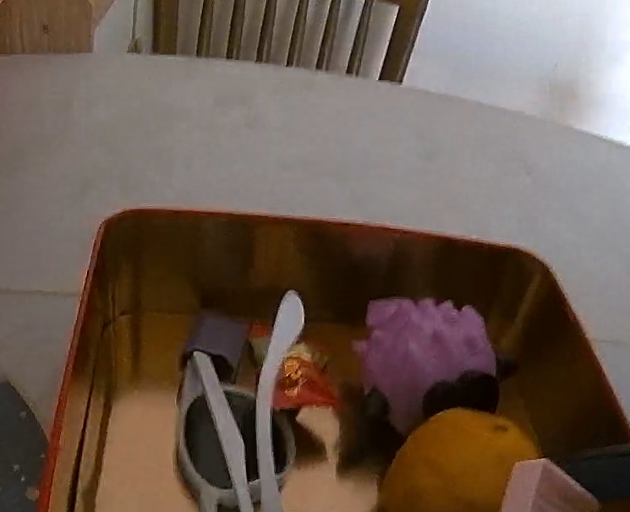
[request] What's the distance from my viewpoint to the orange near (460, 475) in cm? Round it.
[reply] ~17 centimeters
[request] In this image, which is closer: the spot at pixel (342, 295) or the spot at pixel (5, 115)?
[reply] the spot at pixel (342, 295)
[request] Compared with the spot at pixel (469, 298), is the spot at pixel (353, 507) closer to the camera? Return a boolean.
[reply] true
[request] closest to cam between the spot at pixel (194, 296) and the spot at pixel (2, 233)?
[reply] the spot at pixel (194, 296)
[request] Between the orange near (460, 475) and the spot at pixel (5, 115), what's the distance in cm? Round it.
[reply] ~39 centimeters
